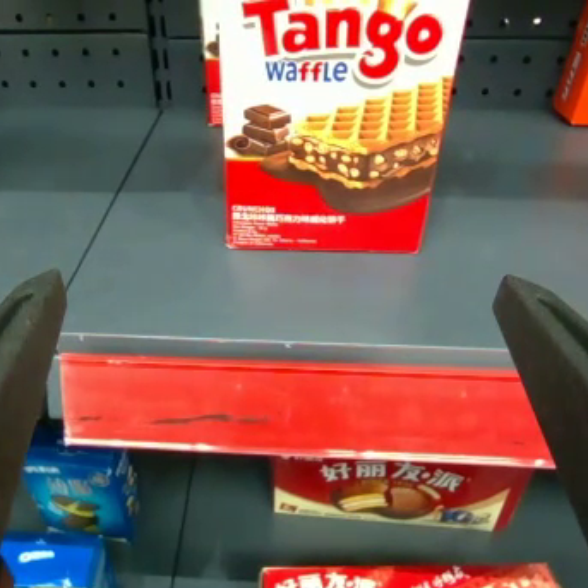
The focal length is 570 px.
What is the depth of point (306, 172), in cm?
26.0
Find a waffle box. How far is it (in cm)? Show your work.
Pixel: (336, 66)
Edge pixels: (225, 126), (444, 126)
Span in the image = 444 - 225 = 219 px
Real span ≈ 9.5 cm
Distance = focal length * real span / span in the image = 570 * 9.5 / 219 = 24.7 cm
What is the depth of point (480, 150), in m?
0.383
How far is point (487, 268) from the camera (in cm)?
27.1
